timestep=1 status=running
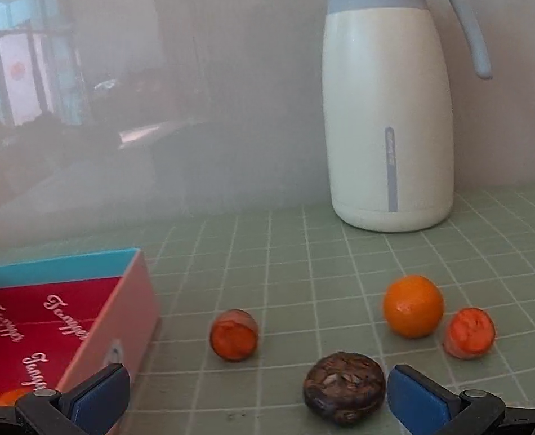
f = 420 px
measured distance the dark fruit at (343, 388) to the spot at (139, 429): 11.3 centimetres.
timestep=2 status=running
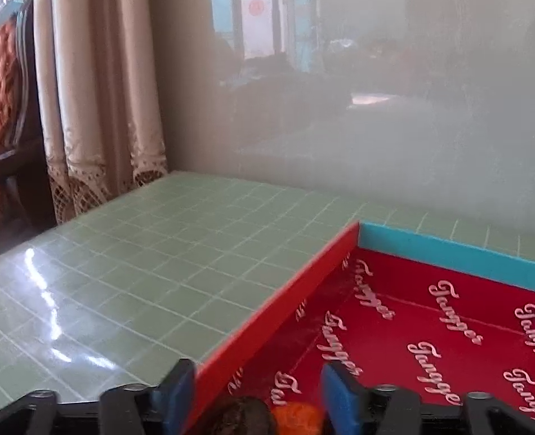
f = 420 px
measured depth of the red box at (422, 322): 28.1 centimetres.
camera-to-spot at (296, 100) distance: 56.6 centimetres.
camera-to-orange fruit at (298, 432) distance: 17.3 centimetres.
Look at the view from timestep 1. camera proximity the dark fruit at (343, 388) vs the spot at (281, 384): The dark fruit at (343, 388).
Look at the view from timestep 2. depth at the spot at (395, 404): 8.7 centimetres.
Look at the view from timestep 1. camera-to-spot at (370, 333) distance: 25.8 centimetres.
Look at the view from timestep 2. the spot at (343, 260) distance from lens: 29.6 centimetres.
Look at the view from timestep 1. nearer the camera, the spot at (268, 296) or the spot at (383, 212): The spot at (268, 296).
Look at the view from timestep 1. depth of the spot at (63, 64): 47.2 centimetres.
